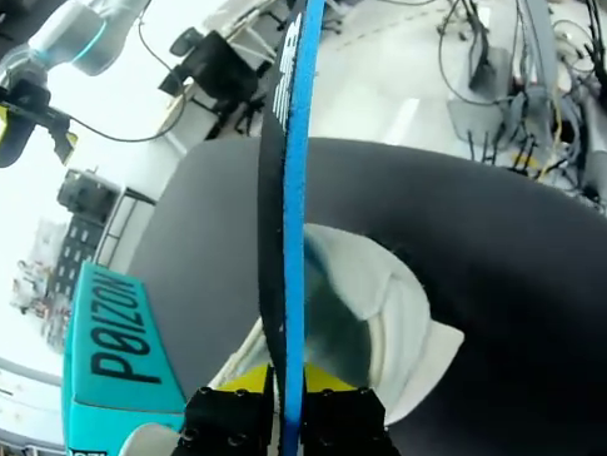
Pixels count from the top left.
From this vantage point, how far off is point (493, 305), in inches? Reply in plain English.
The camera is separated from point (493, 305) by 5.3 in.
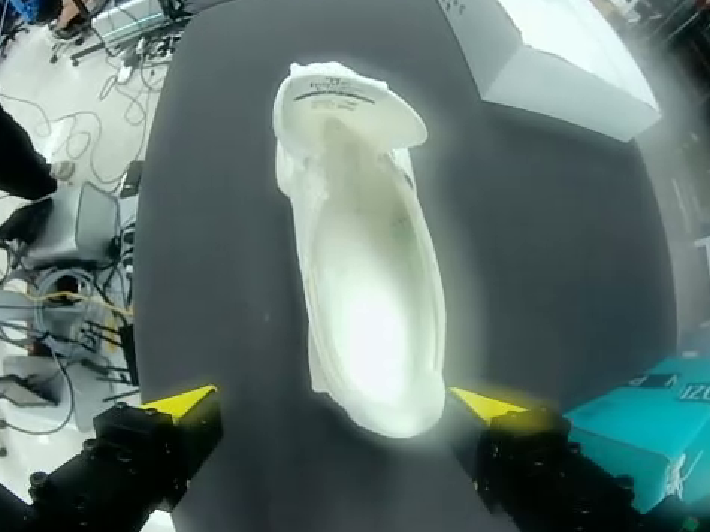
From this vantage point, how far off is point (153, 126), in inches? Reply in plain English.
The camera is separated from point (153, 126) by 10.5 in.
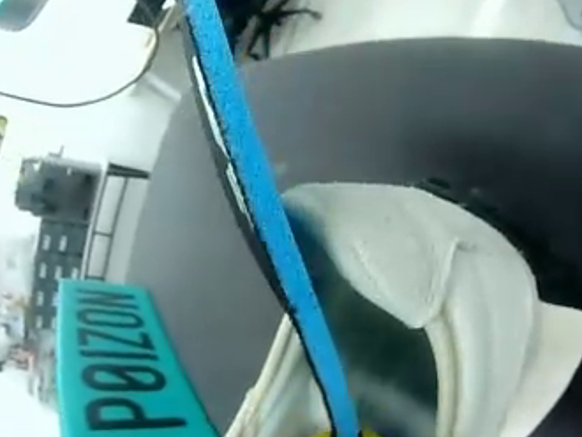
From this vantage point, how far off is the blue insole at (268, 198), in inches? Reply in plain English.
The camera is separated from the blue insole at (268, 198) by 3.3 in.
